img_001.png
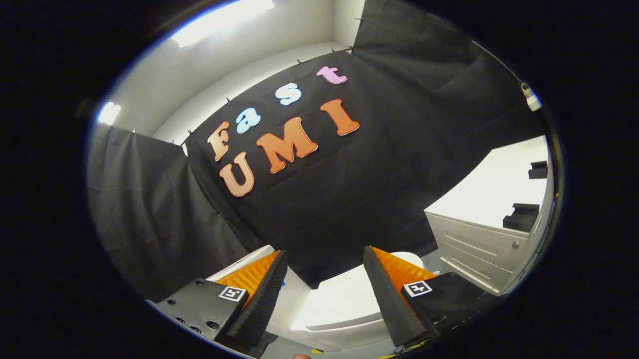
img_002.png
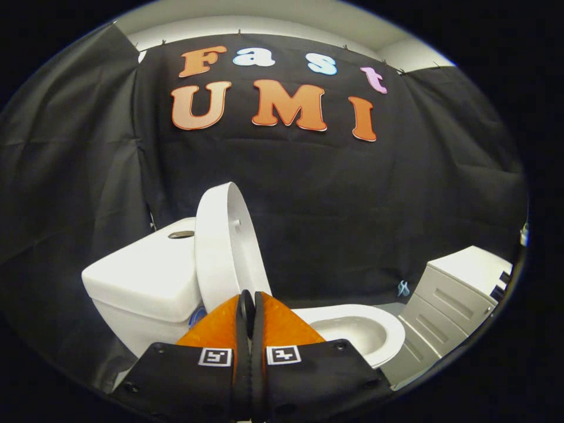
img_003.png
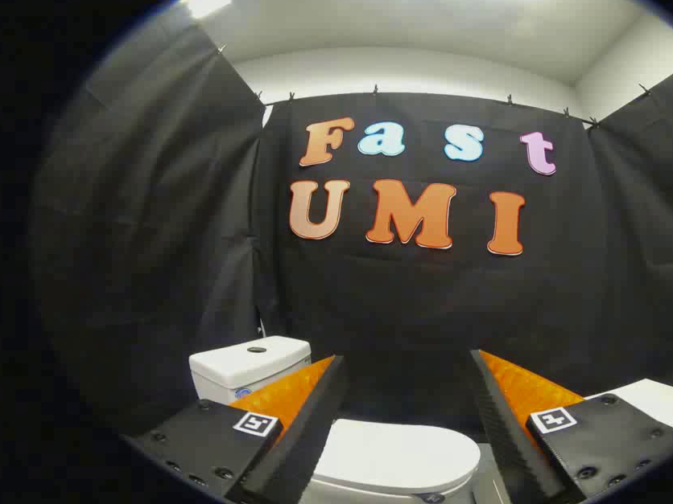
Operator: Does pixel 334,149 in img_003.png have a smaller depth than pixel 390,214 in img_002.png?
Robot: no
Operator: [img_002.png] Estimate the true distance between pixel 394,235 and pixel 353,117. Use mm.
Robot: 851 millimeters
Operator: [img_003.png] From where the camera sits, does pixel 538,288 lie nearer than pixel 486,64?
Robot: yes
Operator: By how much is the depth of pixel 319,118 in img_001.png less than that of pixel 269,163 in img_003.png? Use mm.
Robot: 287 millimeters
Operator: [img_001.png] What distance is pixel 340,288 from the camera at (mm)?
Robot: 574 millimeters
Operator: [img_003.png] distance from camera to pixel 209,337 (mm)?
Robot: 1163 millimeters
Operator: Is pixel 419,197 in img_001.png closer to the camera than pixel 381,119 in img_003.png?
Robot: yes
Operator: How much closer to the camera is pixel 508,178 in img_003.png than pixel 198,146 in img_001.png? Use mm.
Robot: 187 millimeters
